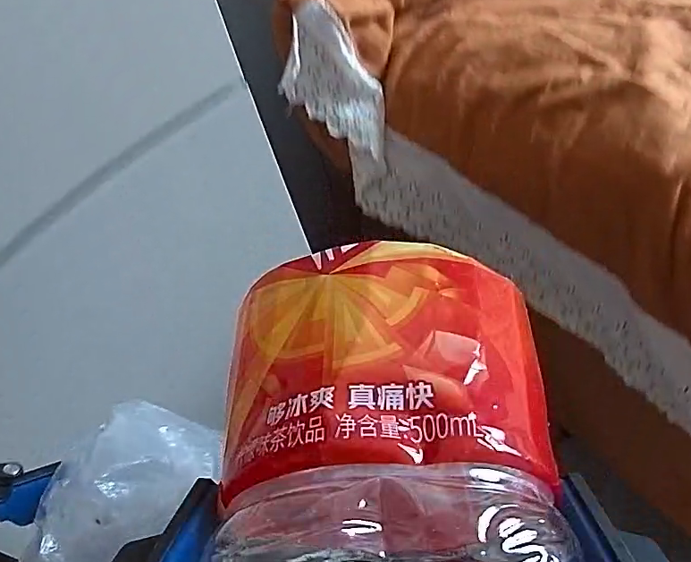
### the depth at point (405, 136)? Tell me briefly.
Depth: 0.474 metres.

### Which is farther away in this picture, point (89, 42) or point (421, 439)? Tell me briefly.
Point (89, 42) is the farther one.

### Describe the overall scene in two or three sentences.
A clear bottle with a red label is held between dark blue and black gripper jaws at the bottom of the view. Behind it are a pale, smooth surface with a grey streak and what looks like a bed covered in orange-brown fabric with a white lacy trim. A crumpled translucent plastic bag sits at the lower left.

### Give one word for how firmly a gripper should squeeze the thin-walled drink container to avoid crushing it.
Gently

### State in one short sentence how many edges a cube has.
A cube has twelve edges.

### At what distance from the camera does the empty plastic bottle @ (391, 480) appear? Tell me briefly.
Estimated at 0.081 metres.

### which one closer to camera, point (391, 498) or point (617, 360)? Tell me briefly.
I'd say point (391, 498).

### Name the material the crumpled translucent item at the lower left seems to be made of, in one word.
Plastic

